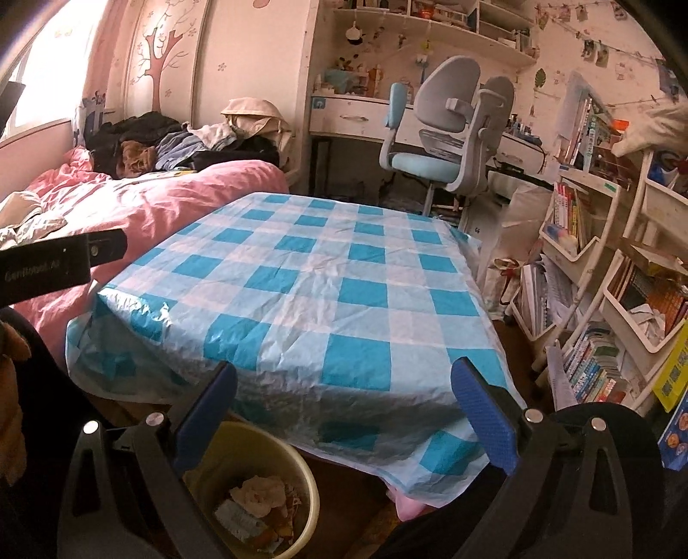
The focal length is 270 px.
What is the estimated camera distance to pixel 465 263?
404 mm

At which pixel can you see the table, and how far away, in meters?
[327, 275], 0.332 meters

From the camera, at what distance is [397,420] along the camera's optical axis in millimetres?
209

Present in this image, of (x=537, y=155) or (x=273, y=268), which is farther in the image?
(x=537, y=155)

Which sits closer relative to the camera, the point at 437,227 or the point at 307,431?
the point at 307,431

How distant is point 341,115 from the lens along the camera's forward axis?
1.029 meters

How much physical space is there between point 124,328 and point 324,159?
1574 mm

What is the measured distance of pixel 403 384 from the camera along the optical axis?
20.0 cm

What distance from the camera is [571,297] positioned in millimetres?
720

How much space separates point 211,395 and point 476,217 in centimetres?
129.2

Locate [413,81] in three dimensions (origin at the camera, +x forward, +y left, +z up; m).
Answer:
(1.244, -0.431, 1.306)

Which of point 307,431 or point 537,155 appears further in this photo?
point 537,155

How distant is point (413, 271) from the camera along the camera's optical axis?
369mm

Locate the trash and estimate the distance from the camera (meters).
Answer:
[258,499], 0.344 meters

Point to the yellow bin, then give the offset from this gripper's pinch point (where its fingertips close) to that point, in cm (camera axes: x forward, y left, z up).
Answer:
(308, 482), offset (12.9, 4.5, -19.9)

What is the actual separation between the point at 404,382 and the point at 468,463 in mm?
123

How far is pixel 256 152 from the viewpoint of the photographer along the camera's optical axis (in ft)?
2.795

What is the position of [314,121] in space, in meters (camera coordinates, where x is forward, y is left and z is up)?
(1.058, 0.140, 0.784)

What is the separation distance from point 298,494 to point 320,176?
5.318 feet

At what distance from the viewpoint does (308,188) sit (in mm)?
1301
